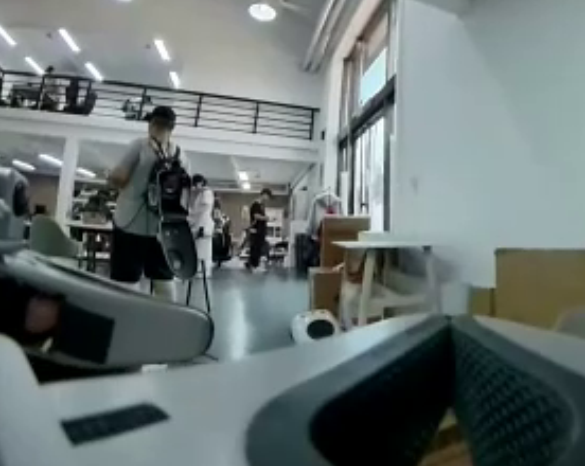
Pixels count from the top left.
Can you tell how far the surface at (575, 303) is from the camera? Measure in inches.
37.1 inches.

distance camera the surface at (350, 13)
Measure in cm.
479.4 centimeters.

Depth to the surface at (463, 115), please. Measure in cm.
172.3 centimeters.

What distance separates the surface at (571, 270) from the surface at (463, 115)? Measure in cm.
122.0 centimeters.

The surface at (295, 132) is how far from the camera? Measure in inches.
268.5 inches.

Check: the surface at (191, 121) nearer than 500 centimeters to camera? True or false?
False.

